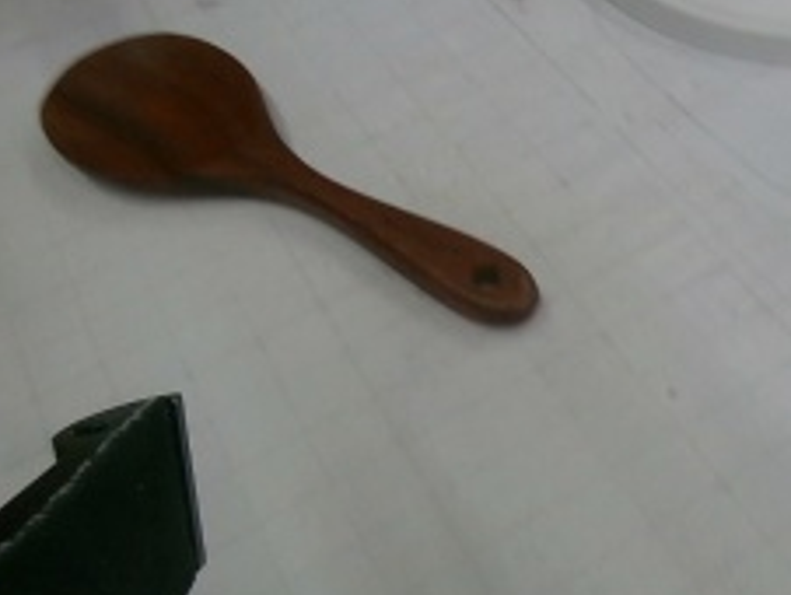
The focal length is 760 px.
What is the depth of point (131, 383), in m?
0.244
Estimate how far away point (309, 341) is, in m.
0.246
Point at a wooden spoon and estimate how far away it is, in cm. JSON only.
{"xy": [159, 124], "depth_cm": 28.1}
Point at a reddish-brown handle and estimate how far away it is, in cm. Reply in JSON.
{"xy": [467, 274], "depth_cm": 23.8}
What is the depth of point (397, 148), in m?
0.283
